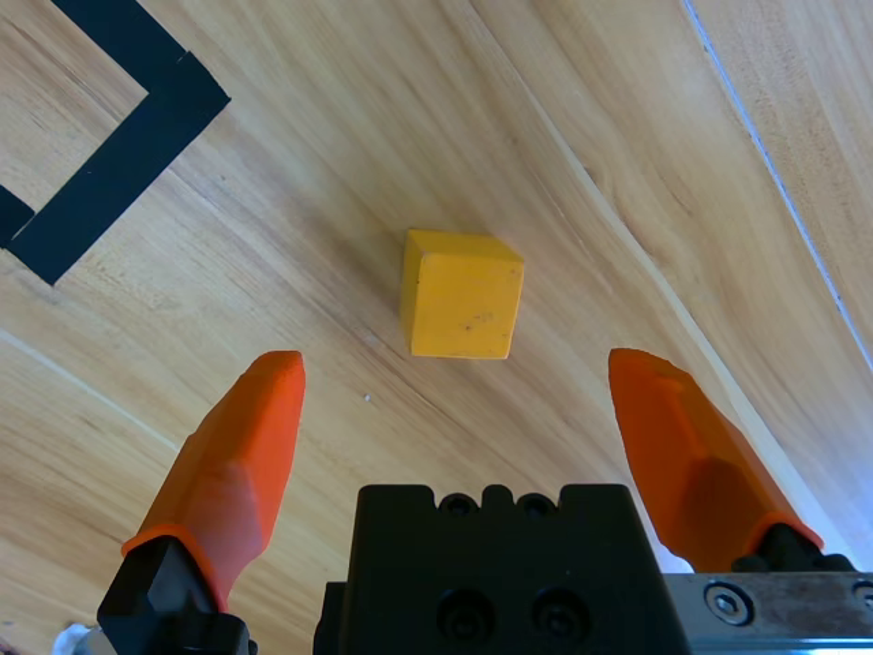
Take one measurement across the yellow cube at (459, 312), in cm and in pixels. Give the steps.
Actual span: about 5.1 cm
Endpoints: (456, 358), (466, 234)
Span in pixels = sqrt((466 - 456)^2 + (358 - 234)^2) = 124 px
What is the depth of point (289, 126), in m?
0.20
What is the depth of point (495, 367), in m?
0.26
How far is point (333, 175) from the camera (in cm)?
21.0
